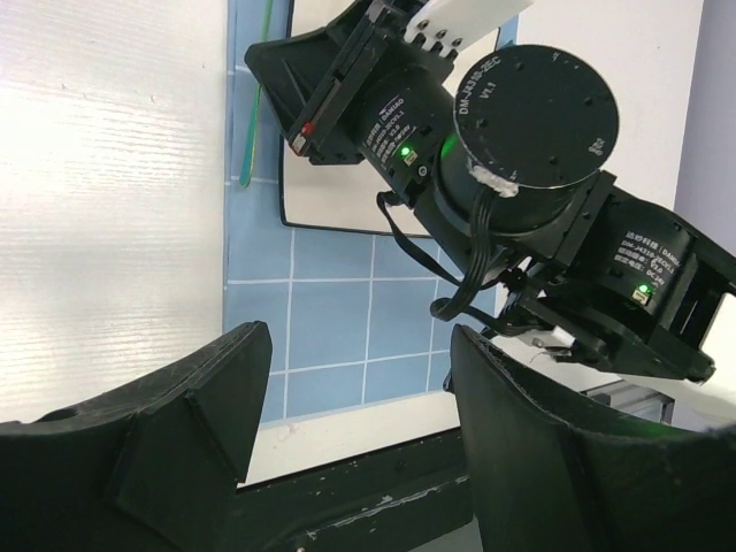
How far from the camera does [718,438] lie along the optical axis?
0.126 feet

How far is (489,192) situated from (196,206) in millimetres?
253

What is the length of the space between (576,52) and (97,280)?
1.879ft

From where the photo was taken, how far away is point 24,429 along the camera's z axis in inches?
1.83

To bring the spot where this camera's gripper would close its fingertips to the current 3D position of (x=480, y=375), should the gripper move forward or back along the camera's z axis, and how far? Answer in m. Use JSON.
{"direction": "back", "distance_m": 0.042}

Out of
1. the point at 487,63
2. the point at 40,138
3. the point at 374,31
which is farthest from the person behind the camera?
the point at 40,138

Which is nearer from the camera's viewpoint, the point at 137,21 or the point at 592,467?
the point at 592,467

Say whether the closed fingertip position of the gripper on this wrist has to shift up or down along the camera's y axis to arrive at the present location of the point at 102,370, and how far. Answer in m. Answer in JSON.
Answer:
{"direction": "down", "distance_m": 0.049}

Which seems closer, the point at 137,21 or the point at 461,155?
the point at 461,155

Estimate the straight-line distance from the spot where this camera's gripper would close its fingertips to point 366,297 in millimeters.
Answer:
284

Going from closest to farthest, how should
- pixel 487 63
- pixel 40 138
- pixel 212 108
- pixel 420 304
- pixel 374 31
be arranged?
pixel 487 63 → pixel 374 31 → pixel 40 138 → pixel 212 108 → pixel 420 304

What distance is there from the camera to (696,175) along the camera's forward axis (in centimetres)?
75.4

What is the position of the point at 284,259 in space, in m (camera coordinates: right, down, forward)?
(-0.075, -0.018, 0.383)

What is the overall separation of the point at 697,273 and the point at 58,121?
37.8 centimetres

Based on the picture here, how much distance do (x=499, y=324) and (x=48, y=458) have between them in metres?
0.196

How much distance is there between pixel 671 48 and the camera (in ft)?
2.166

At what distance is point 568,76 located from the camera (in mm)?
150

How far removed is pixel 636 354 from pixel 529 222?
80mm

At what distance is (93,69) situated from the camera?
0.293 m

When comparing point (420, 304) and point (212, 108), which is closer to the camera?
point (212, 108)

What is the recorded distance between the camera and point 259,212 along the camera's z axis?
1.198ft

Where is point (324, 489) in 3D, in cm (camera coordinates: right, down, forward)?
(-4.7, 20.6, 44.1)

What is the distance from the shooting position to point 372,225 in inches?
16.04

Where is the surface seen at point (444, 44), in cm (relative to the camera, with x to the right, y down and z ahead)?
(3.8, -12.6, 23.9)

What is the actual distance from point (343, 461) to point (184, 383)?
392mm

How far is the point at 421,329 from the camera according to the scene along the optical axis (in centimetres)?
47.6

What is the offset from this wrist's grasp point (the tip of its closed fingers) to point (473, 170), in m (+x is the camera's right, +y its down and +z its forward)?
(0.039, -0.053, 0.003)
